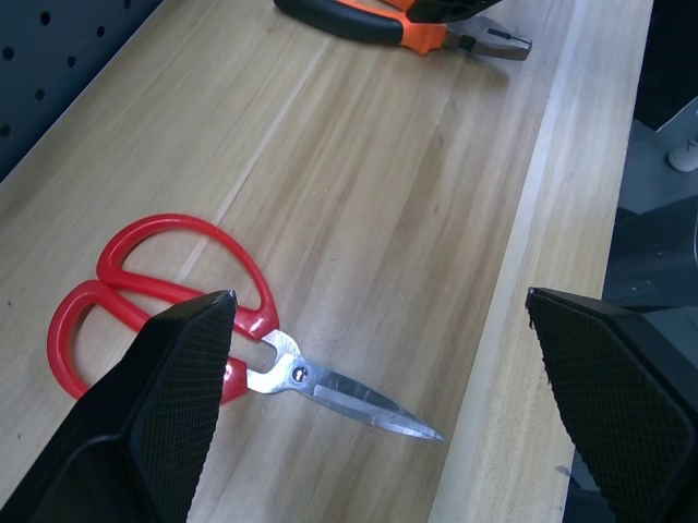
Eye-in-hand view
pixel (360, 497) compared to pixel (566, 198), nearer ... pixel (360, 497)
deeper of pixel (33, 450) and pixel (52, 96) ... pixel (52, 96)
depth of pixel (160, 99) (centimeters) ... 23.1
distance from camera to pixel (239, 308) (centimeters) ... 19.4
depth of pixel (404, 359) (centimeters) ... 19.8
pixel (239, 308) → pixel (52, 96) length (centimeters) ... 14.5
